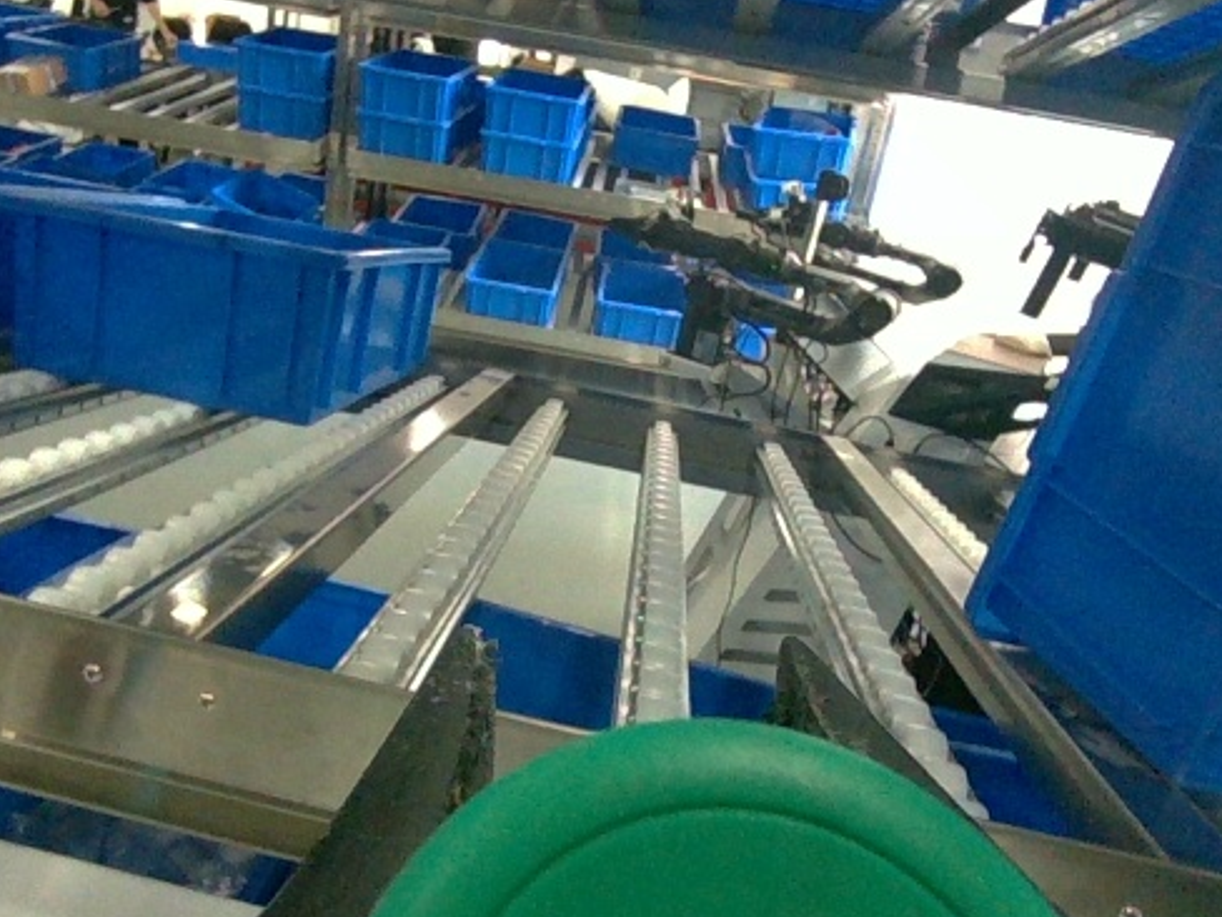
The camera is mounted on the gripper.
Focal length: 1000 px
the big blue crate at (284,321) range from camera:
90 cm
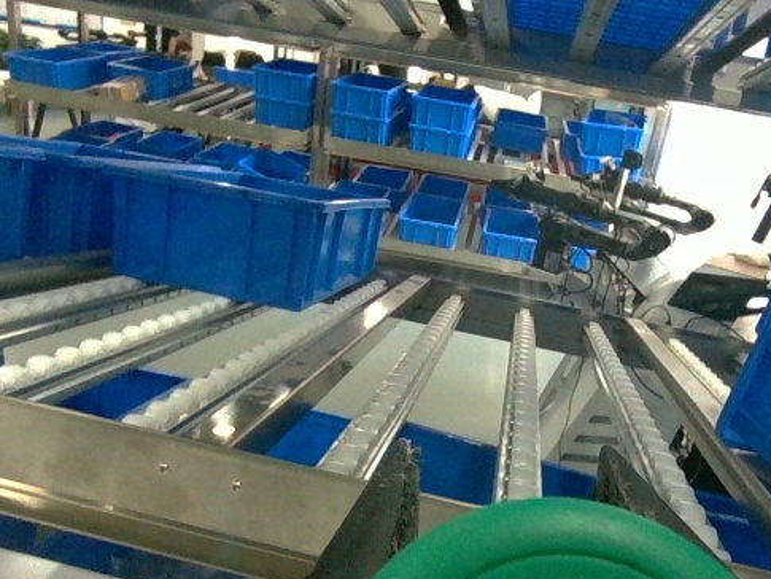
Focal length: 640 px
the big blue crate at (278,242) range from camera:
90 cm
